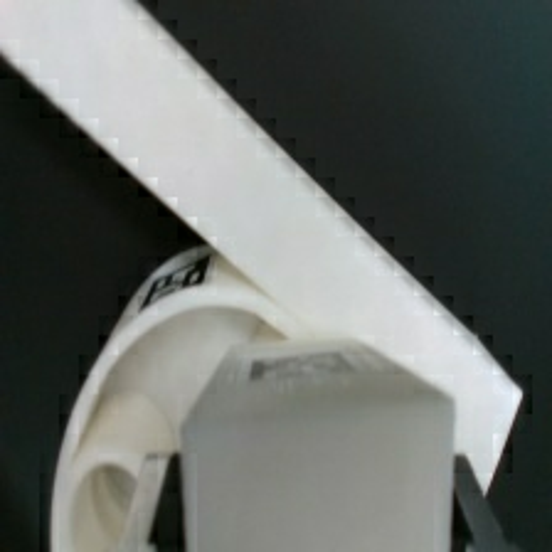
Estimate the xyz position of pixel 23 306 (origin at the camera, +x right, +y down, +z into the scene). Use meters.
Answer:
(-0.089, 0.007, 0.136)

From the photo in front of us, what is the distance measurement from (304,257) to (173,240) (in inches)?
2.04

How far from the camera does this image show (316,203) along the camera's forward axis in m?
0.107

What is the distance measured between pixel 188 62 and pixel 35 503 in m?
0.116

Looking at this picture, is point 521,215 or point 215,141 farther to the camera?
point 521,215

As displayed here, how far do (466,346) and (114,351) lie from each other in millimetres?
103

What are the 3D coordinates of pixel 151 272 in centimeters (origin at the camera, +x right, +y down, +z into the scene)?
(-4.5, 0.0, 13.7)

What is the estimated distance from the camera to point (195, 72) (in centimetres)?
10.0

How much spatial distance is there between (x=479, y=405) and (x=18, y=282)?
6.04 inches

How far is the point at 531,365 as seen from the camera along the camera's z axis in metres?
0.153

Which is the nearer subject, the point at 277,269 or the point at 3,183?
the point at 277,269

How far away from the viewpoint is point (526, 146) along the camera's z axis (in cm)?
13.9

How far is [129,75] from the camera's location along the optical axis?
0.098m

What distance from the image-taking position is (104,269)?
0.136 m

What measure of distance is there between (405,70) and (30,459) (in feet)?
0.514

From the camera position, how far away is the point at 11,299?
0.444 ft

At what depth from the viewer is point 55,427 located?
0.144 meters

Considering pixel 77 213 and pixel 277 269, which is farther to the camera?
pixel 77 213

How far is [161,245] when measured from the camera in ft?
0.445

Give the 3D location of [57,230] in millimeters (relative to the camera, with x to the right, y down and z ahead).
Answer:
(-75, -8, 133)

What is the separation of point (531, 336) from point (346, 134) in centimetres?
8.6
